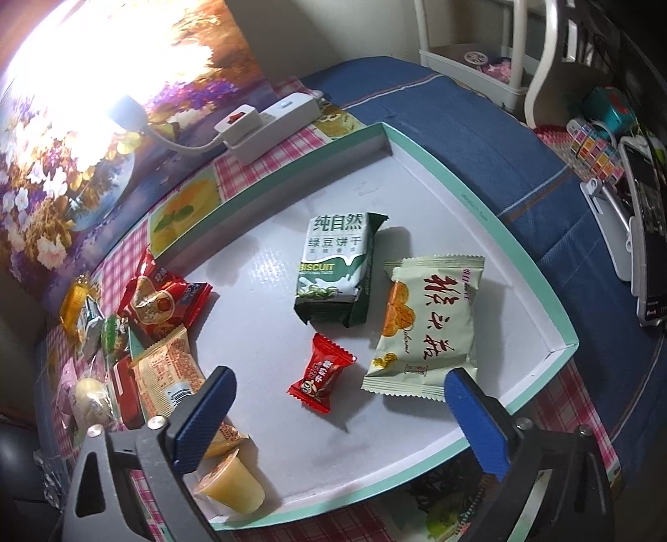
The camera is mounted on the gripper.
How much distance lies between the spot at pixel (520, 231) and the spot at pixel (285, 203), point to point?
[A] 20 centimeters
[B] 9 centimeters

A

Straight-line distance, the spot at pixel (466, 237) to the spot at pixel (162, 231)?
[A] 16 centimeters
[B] 32 centimeters

B

Tell me which of the spot at pixel (520, 231) and the spot at pixel (162, 231) is more distant from the lens.
[A] the spot at pixel (520, 231)
[B] the spot at pixel (162, 231)

B

Please report the distance between the lens and the spot at pixel (293, 510).
[A] 39 centimeters
[B] 11 centimeters
[C] 6 centimeters
[D] 21 centimeters

B

Give an estimate of the distance between the spot at pixel (250, 161) and the spot at pixel (293, 510).
[A] 32 centimeters
[B] 20 centimeters

A

Camera distance of the spot at pixel (285, 203)?
[A] 12 centimeters
[B] 21 centimeters

B

Between the spot at pixel (466, 237) and the spot at pixel (409, 472), which is nearer the lens?
[A] the spot at pixel (409, 472)
[B] the spot at pixel (466, 237)

A

